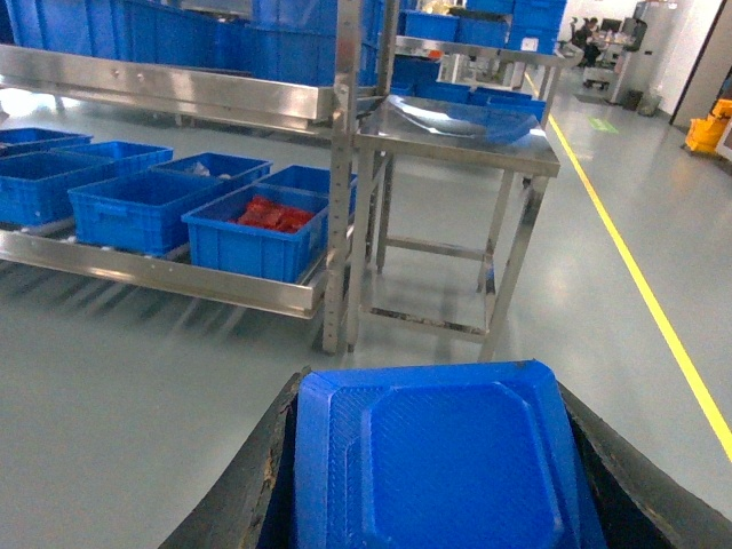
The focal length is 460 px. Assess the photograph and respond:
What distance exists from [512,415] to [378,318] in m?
1.49

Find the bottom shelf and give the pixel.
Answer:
(172, 275)

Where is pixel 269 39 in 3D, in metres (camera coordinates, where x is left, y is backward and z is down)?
(0.342, -1.453, -0.782)

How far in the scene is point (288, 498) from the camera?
7.6 centimetres

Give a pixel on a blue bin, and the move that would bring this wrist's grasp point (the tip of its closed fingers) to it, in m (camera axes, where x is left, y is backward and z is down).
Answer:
[435, 458], offset (0.000, 0.030, 0.003)

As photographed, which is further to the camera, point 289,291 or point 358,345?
point 358,345

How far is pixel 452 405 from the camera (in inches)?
2.90

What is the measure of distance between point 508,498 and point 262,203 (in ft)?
5.63

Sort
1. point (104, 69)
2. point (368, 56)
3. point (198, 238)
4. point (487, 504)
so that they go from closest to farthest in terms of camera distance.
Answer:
point (487, 504)
point (104, 69)
point (198, 238)
point (368, 56)

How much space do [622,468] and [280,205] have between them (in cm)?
172.6

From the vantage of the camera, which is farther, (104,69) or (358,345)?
(358,345)

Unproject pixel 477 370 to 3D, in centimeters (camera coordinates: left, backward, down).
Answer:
(-1.7, -7.9, 1.4)

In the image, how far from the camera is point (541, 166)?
119.3 cm

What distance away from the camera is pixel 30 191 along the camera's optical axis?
4.747 feet

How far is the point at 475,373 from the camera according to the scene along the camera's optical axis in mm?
77

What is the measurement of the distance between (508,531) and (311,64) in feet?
5.21

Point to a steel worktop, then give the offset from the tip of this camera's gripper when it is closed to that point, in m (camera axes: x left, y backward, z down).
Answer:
(458,132), offset (-0.229, -1.269, -0.481)

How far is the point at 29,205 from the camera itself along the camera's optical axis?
1.47m

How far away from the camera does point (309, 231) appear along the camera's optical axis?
1.40 metres

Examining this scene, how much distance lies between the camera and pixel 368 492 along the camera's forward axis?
0.07m
